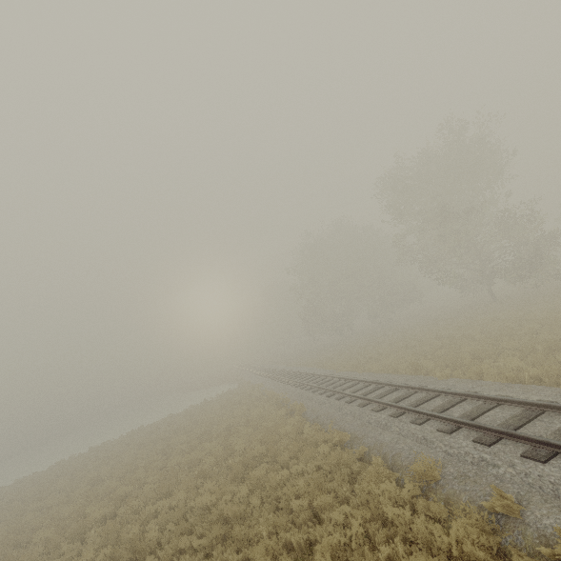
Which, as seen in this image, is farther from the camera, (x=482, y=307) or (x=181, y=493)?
(x=482, y=307)

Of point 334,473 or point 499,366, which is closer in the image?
point 334,473

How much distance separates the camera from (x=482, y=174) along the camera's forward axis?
26960 mm

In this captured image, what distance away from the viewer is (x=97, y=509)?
43.0 feet

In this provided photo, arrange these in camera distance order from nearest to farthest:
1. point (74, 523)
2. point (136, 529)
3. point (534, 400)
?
point (534, 400) < point (136, 529) < point (74, 523)

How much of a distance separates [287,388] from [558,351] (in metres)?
16.5

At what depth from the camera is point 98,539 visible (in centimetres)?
1016

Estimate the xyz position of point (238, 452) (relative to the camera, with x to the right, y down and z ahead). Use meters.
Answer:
(-1.90, 7.88, 13.77)

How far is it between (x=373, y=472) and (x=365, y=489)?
460mm

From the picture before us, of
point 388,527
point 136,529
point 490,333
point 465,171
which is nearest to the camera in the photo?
point 388,527

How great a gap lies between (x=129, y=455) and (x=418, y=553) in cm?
2175

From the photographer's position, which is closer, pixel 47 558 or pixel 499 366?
pixel 47 558

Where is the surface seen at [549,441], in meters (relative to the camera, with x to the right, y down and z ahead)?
(5.44, 3.27, 6.09)

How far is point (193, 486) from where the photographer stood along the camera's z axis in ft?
38.1

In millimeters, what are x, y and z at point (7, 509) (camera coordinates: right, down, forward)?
(-16578, 13908, 18373)

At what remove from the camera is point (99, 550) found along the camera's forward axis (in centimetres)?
965

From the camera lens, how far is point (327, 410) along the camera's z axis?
1458 centimetres

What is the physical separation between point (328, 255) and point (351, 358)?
809 inches

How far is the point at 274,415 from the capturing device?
17.9 m

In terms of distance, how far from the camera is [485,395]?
9146 millimetres
